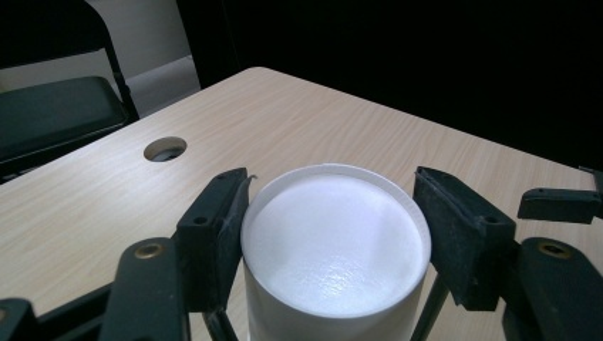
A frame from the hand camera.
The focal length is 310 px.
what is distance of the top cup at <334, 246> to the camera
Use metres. roughly 0.076 meters
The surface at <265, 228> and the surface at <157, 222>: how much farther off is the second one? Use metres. roughly 0.207 meters
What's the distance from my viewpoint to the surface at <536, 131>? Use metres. roughly 0.839 meters
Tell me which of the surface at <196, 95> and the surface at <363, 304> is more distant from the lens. the surface at <196, 95>
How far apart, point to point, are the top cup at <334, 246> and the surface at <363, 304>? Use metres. roughly 0.016 meters
